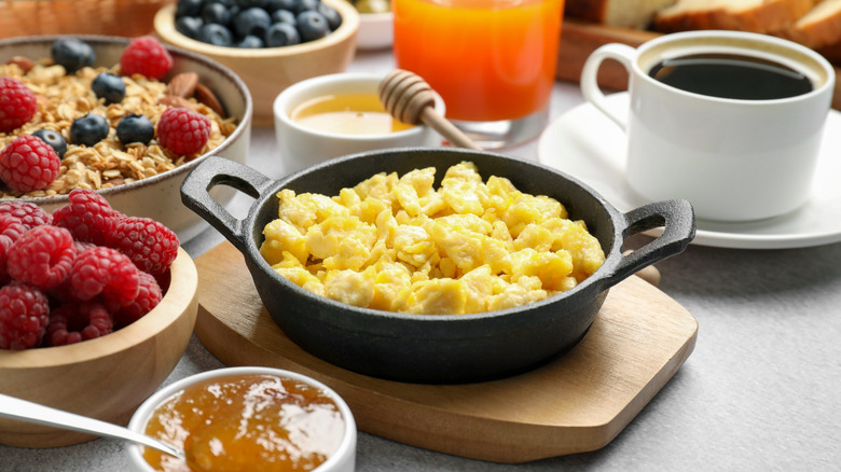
Query: For real, which is bigger: the cast iron pan at <436, 333> or the white honey bowl at <336, 143>? Reply in plain English.
Result: Taking the cast iron pan at <436, 333> and the white honey bowl at <336, 143> at their real sizes, the bigger is the cast iron pan.
Query: Measure longest side of the scrambled egg at <431, 243>. A rough figure will do. Reply in plain English.
Result: The longest measurement of the scrambled egg at <431, 243> is around 139mm.
Query: Compute the norm of the vector from the cast iron pan at <436, 333> to the wooden honey dipper at <417, 106>. A rough figure will do. Reply in plain English.
Result: The segment joining the cast iron pan at <436, 333> and the wooden honey dipper at <417, 106> has a length of 207mm.
